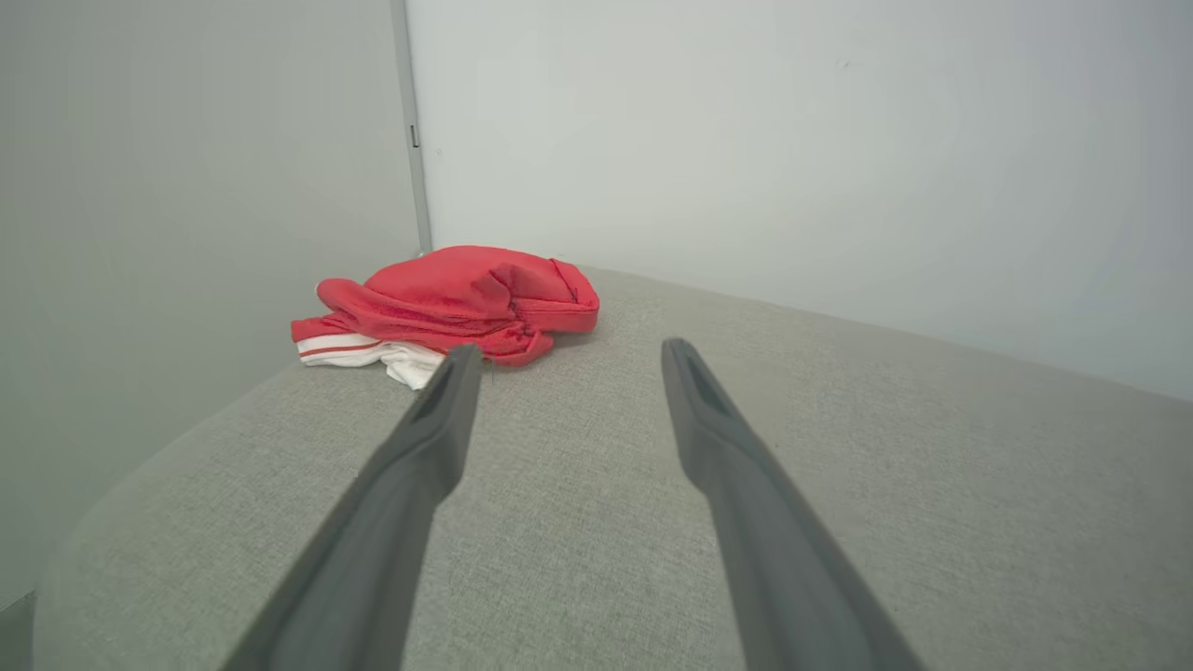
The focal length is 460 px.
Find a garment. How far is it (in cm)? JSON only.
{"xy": [490, 296], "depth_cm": 32.4}
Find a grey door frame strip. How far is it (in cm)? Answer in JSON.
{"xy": [420, 187], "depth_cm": 82.7}
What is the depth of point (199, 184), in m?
0.502
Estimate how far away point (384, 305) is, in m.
0.335
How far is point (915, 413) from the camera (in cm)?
32.4
